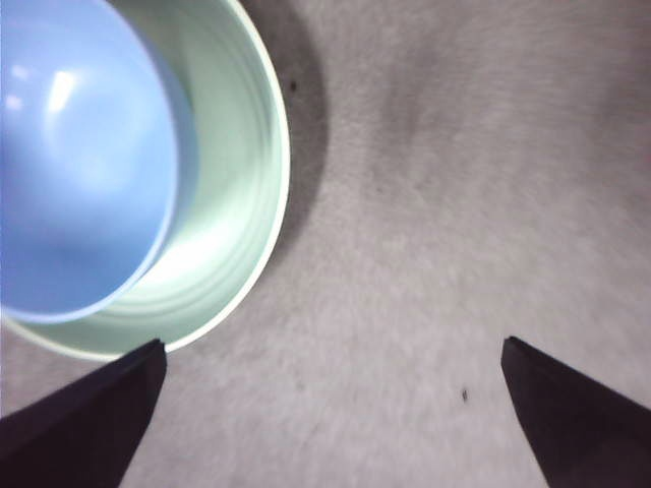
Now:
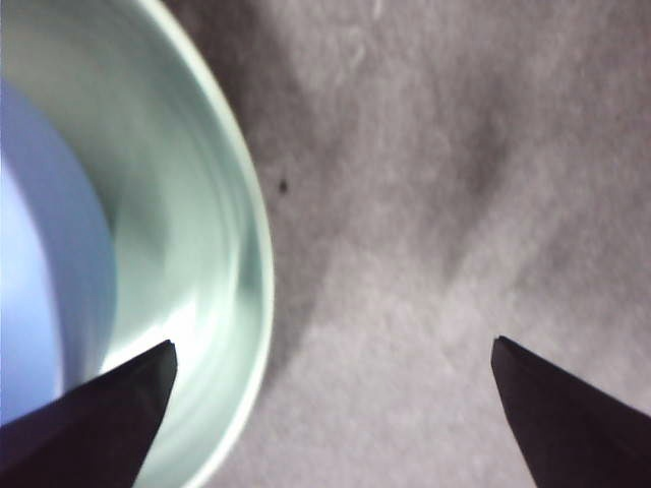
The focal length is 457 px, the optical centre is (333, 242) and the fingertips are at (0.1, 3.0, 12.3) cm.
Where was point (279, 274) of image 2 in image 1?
[296, 146]
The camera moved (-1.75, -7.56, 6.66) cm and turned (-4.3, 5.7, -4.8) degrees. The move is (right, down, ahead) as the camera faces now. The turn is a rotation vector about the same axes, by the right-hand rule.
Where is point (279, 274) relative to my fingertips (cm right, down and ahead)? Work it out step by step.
Same point in image 1: (296, 146)
Lens distortion: small
With the camera's turn undone = (296, 146) rotated by (4.3, -5.7, 4.8) degrees = (259, 103)
Parallax in y = 103 - 274 = -171 px
Pixels from centre = 103 - 242 = -139 px
Depth = (focal length * move down - pixels from centre * move ahead) / parallax = (457 * (-7.56) - (-139) * 6.66) / (-171) = (-3454.92 - (-925.74)) / (-171) = -2529.18 / (-171) = 14.8 cm
Right of the camera = (x - centre x) * depth / focal length = (279 - 333) * 14.8 / 457 = -1.7 cm
Down from the camera = (y - centre y) * depth / focal length = (274 - 242) * 14.8 / 457 = 1.0 cm
Offset = (right, down, depth) - fingertips = (-1.7, 1.0, 14.8) - (0.1, 3.0, 12.3) = (-1.8, -2.0, 2.5) cm
Between the fingers? no
